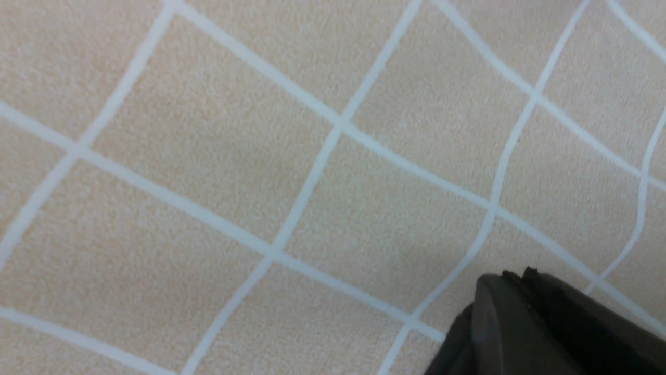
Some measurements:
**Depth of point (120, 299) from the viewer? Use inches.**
I'd estimate 4.1in.

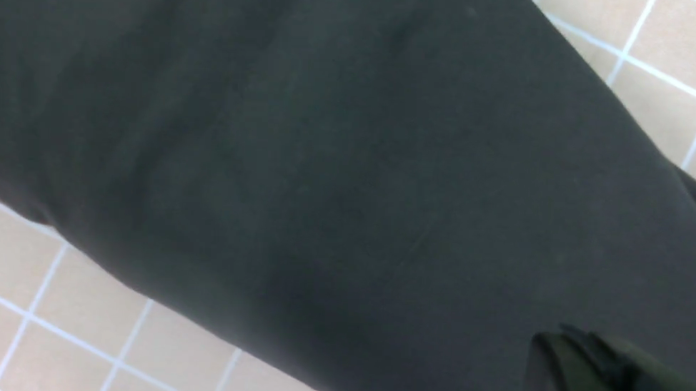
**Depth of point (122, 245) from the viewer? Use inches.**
I'd estimate 11.2in.

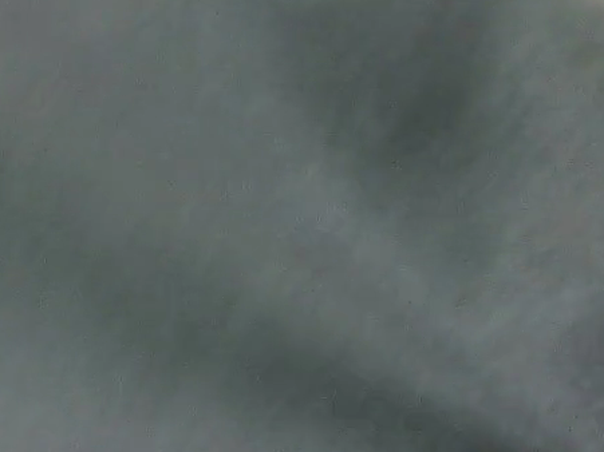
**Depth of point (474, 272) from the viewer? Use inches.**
I'd estimate 5.6in.

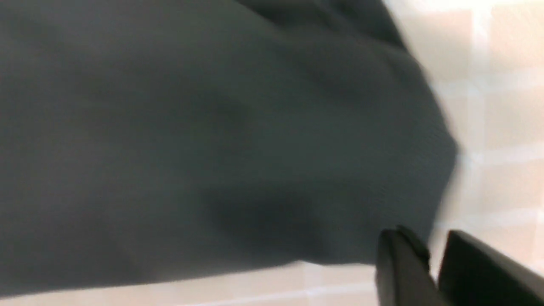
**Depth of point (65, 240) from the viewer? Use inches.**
I'd estimate 8.4in.

